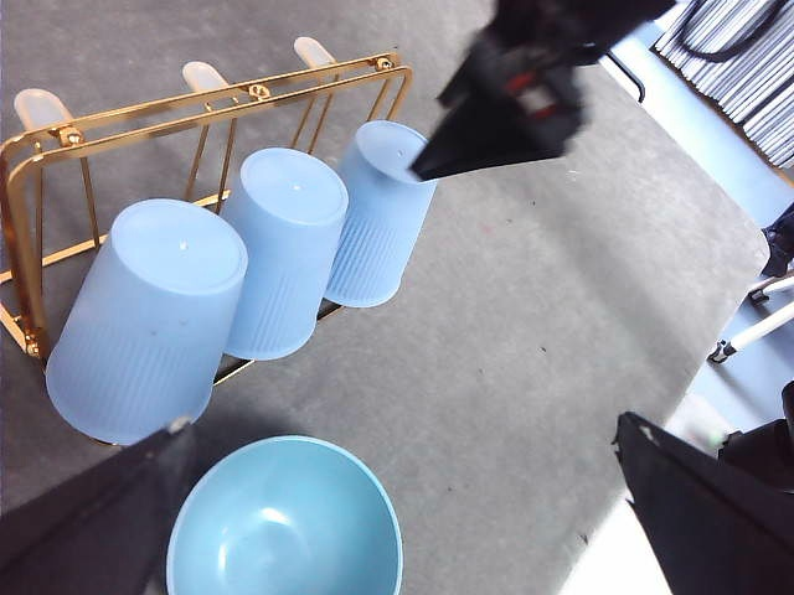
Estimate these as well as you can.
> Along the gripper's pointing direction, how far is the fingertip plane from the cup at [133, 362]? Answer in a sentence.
The forward distance from the fingertips along the gripper's axis to the cup at [133, 362] is 12.3 centimeters.
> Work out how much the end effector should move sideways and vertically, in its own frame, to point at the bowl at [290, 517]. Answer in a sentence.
The sideways and vertical offset from the gripper's axis to the bowl at [290, 517] is 7.0 centimeters left and 17.1 centimeters down.
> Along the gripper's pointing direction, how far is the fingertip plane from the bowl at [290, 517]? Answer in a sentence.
The forward distance from the fingertips along the gripper's axis to the bowl is 16.7 centimeters.
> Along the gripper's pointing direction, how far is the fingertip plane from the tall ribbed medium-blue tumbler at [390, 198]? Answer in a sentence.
The forward distance from the fingertips along the gripper's axis to the tall ribbed medium-blue tumbler at [390, 198] is 23.4 centimeters.
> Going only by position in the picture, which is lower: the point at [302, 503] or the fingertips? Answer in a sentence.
The point at [302, 503] is lower in the picture.
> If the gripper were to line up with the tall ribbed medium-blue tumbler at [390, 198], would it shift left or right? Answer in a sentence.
To reach the tall ribbed medium-blue tumbler at [390, 198], the hand has to go left.
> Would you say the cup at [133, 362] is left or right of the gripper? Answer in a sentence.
The lateral correction needed for the cup at [133, 362] is to the left.
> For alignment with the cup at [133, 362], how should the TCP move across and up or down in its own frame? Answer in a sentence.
Aligning the claw with the cup at [133, 362] in the tool frame takes 12.3 centimeters left and 4.5 centimeters down.
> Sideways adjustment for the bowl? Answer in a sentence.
The lateral offset of the bowl from the gripper fingertips is 7.0 centimeters left.
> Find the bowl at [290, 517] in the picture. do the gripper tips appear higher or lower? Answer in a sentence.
In the picture, the gripper tips appear higher than the bowl at [290, 517].
